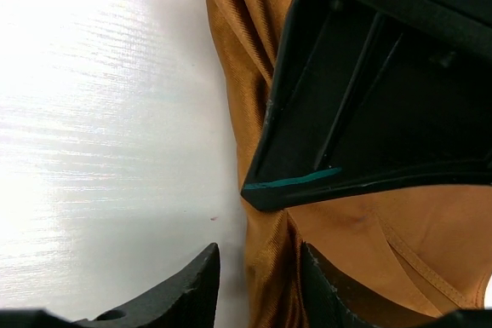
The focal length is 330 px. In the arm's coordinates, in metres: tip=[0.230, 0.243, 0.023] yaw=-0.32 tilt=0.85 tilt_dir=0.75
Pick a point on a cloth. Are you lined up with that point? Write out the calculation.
Cloth: at (426, 247)
Where the gripper would land if it went straight down: (258, 251)
Offset right in the image ≈ 0.134 m
Offset up in the image ≈ -0.019 m
Image right, in the arm's axes = (cos(yaw), sin(yaw)) = (cos(-0.32), sin(-0.32)) = (0.949, -0.315)
Image up, in the arm's axes = (-sin(yaw), cos(yaw)) = (0.315, 0.949)
Move = offset right × image right + offset up × image up = 0.134 × (0.949, -0.315) + (-0.019) × (0.315, 0.949) = (0.121, -0.060) m
New position = tip + move = (0.230, 0.243) + (0.121, -0.060) = (0.351, 0.183) m
Length of the move = √(0.121² + (-0.060)²) = 0.135 m
Lined up (within 0.02 m)? 0.135 ≥ 0.02, so no
